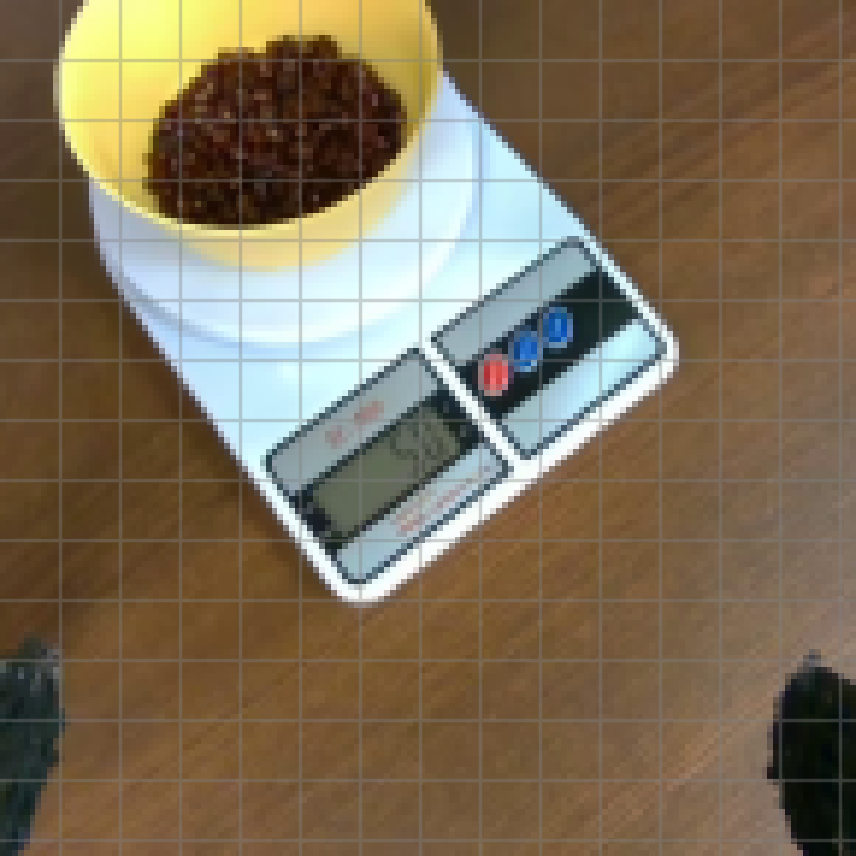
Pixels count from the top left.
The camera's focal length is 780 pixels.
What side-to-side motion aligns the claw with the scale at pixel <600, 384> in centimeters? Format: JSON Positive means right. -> {"right_cm": 6}
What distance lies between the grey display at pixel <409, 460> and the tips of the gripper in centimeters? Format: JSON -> {"estimate_cm": 18}
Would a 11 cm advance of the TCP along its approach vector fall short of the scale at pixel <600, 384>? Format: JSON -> {"estimate": true}
